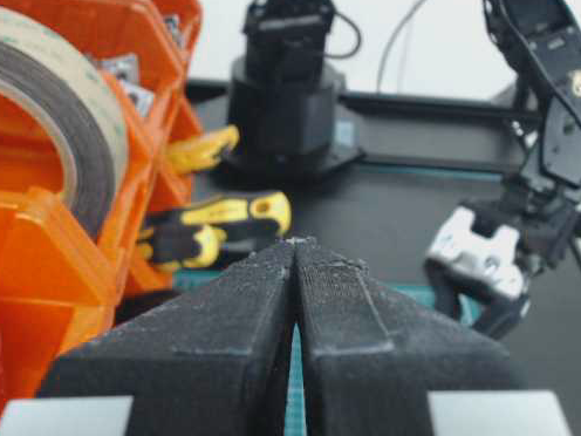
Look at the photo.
**Tell me the distance between the camera and the spot at (x=469, y=118). In cm, please. Answer in a sentence.**
Its depth is about 97.3 centimeters.

**Tell me the distance between the camera and the spot at (x=36, y=278). In cm, please. Answer in a sentence.**
Its depth is about 26.5 centimeters.

**Tell me the distance between the camera and the rack at pixel (x=52, y=242). In cm, please. Answer in a sentence.**
Its depth is about 25.6 centimeters.

**Tell me the distance between the camera and the spot at (x=127, y=236). In cm, please. Answer in a sentence.**
Its depth is about 32.2 centimeters.

**Tell me the distance between the camera and the spot at (x=165, y=290). In cm, please. Answer in a sentence.**
Its depth is about 40.0 centimeters.

